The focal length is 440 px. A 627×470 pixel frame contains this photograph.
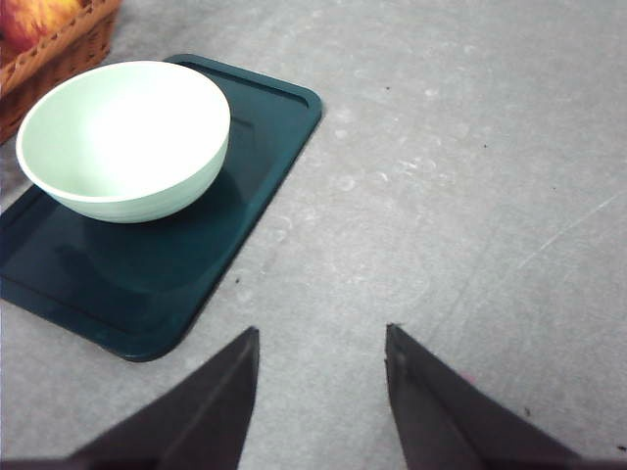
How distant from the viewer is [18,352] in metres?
0.270

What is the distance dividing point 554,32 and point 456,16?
106mm

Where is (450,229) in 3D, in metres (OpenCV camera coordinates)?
(0.096, -0.003, 0.332)

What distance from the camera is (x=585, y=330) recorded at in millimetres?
290

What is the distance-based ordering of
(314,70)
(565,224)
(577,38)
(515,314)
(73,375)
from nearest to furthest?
(73,375), (515,314), (565,224), (314,70), (577,38)

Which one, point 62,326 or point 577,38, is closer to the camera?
point 62,326

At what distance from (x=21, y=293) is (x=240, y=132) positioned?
19.8cm

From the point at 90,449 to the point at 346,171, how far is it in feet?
1.014

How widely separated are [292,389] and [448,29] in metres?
0.409

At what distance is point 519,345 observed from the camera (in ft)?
0.931

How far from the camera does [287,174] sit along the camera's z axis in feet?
1.169

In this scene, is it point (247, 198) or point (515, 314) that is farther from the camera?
point (247, 198)

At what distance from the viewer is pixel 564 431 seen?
0.256 metres

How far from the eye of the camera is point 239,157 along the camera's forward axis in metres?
0.362

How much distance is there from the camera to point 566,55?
460 mm

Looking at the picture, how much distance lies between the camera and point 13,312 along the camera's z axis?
0.284 metres

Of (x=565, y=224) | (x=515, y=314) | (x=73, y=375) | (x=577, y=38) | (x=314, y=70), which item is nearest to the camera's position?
(x=73, y=375)

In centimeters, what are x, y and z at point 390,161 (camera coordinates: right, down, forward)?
(5.7, -6.1, 36.9)

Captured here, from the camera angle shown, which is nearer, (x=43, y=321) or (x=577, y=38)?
(x=43, y=321)

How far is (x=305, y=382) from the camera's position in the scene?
10.49 inches

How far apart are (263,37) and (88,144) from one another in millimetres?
220

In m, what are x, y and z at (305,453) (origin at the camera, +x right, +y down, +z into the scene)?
(-0.009, 0.121, 0.245)

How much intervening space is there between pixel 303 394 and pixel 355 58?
13.01 inches
